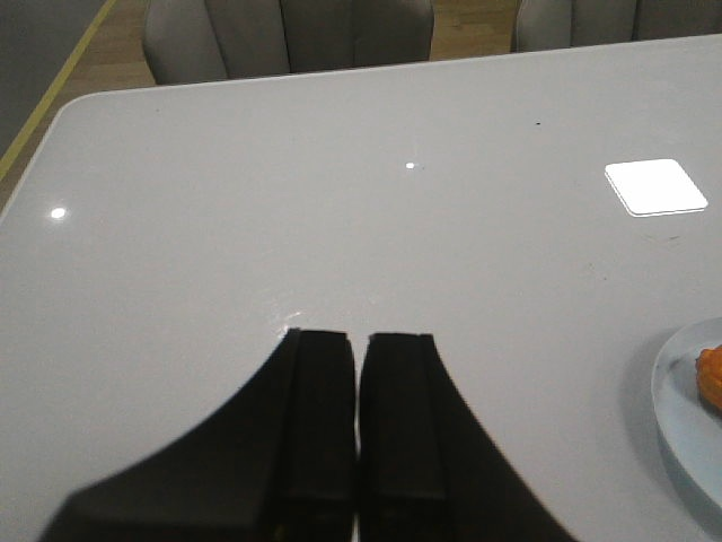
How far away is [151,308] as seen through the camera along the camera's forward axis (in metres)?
0.510

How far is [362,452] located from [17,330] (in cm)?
52.0

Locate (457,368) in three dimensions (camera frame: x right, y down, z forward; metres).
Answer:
(0.077, 0.099, 0.447)

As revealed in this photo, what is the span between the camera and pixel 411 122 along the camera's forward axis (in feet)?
2.320

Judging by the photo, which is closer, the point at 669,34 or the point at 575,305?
the point at 575,305

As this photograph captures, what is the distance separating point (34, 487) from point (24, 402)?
78mm

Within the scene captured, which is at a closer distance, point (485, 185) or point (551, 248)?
point (551, 248)

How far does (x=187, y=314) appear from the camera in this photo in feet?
1.648

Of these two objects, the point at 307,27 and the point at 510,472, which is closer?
the point at 510,472

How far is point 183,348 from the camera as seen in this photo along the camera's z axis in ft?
1.562

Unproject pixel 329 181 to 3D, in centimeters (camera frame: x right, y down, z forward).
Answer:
(-3.7, -7.4, 63.1)

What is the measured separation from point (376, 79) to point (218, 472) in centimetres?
76.8

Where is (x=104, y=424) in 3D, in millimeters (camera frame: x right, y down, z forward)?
(-199, 137, 430)

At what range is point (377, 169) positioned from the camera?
0.641 metres

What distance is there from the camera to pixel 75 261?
55.9 cm

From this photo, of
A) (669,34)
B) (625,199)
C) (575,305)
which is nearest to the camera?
(575,305)

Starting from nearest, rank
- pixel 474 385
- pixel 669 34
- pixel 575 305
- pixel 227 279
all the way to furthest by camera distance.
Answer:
1. pixel 474 385
2. pixel 575 305
3. pixel 227 279
4. pixel 669 34

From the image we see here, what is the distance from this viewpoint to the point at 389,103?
29.27 inches

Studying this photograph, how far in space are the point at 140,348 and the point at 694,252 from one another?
20.04 inches

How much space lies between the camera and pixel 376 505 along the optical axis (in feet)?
0.239

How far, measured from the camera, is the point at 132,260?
556 mm

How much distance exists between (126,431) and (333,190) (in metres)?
0.318

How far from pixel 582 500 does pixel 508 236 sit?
0.254 meters
